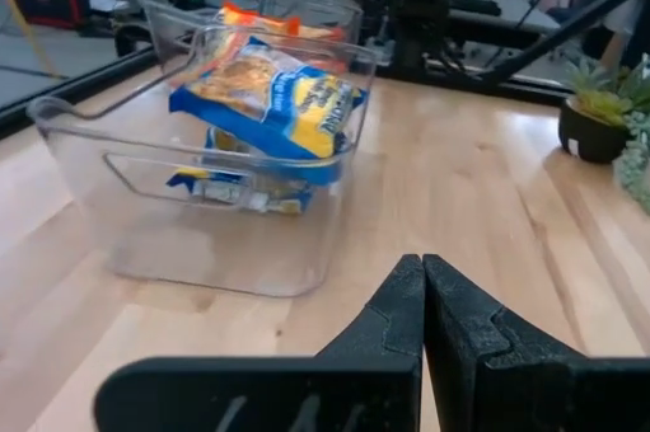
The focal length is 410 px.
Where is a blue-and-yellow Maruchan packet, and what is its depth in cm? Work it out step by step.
Pixel: (270, 99)
Edges: (207, 71), (342, 135)
Span in pixels = sqrt((342 - 207)**2 + (135 - 71)**2) = 149 px
Physical span ~ 10.7 cm
Depth = focal length * physical span / span in pixels = 410 * 10.7 / 149 = 29.4 cm
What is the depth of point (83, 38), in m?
3.213
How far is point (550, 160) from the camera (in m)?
0.501
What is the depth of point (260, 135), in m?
0.278
